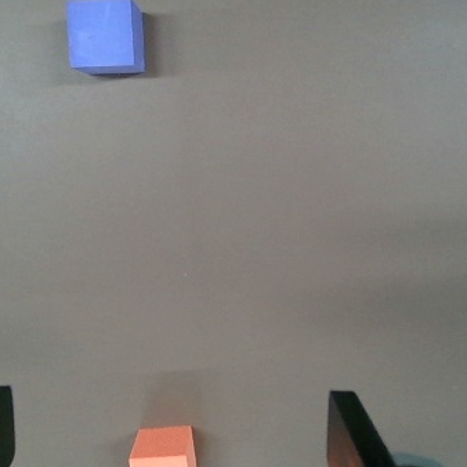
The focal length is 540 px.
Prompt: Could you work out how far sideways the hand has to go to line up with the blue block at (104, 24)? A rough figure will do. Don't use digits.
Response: eighty-two millimetres left

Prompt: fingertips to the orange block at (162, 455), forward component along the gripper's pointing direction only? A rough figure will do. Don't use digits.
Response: three hundred sixty millimetres

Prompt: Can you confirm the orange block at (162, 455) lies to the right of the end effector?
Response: no

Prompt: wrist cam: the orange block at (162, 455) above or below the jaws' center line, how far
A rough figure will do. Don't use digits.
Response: two hundred forty-one millimetres down

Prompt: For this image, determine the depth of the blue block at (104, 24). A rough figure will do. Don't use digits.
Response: four hundred eighty-one millimetres

